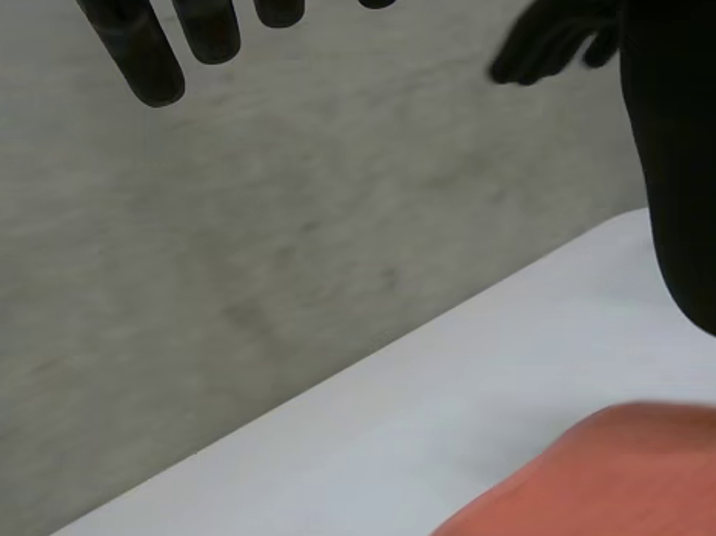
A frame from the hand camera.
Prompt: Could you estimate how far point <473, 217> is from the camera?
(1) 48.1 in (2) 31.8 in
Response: 2

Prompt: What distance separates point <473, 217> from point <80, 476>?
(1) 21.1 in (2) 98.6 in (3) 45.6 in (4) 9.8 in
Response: 1

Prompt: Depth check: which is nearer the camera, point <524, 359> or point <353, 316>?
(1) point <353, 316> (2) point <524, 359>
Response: 2

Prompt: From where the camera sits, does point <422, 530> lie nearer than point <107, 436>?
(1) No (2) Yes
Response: 2

